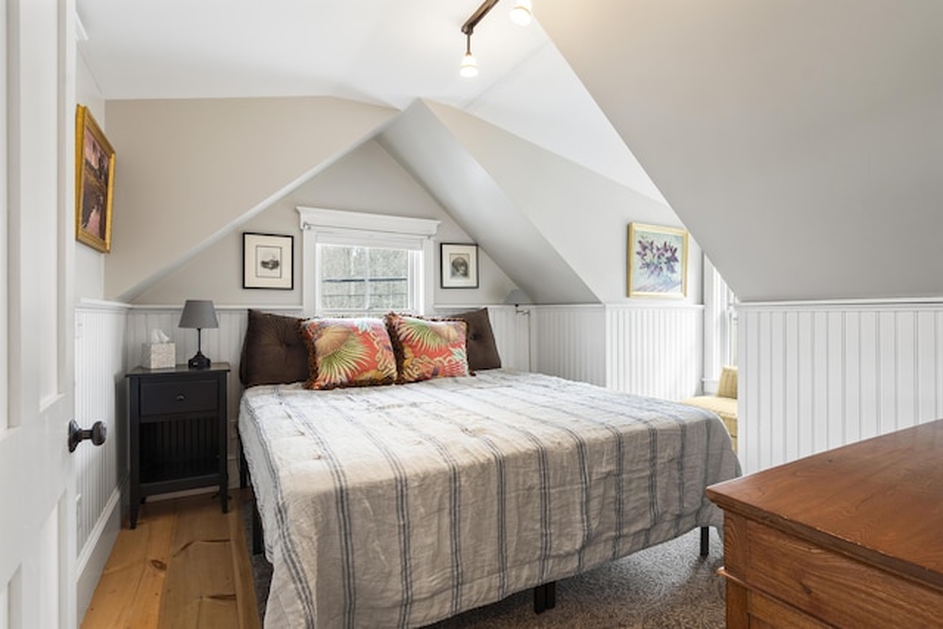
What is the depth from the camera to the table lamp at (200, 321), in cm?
267.8
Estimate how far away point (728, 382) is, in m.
3.705
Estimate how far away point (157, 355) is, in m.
2.630
